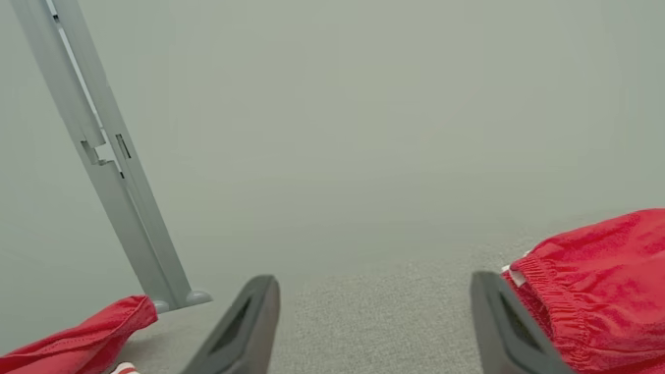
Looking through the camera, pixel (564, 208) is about 766 millimetres away.
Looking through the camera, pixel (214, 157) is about 713 millimetres away.
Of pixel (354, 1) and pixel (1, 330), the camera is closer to pixel (354, 1).
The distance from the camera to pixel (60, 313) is 771 millimetres.
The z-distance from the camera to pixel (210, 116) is 696 millimetres.
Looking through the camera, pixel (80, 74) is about 678 millimetres away.
